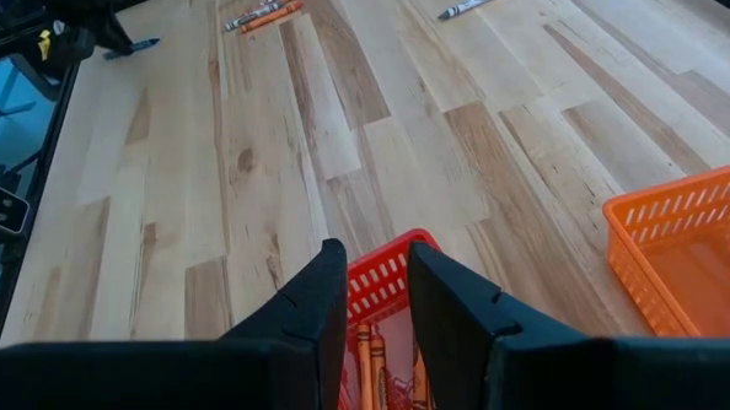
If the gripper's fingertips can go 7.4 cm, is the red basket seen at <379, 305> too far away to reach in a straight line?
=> yes
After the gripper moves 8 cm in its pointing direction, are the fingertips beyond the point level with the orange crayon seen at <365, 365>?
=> no
